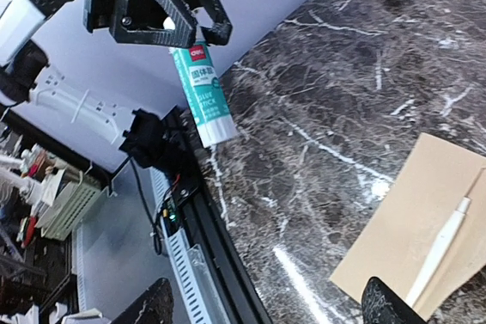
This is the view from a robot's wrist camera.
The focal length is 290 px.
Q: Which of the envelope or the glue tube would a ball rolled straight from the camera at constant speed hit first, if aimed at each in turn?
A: The glue tube
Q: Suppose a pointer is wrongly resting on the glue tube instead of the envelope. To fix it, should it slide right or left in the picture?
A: Right
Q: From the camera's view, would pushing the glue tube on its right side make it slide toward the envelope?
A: No
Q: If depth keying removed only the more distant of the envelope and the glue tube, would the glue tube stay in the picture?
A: Yes
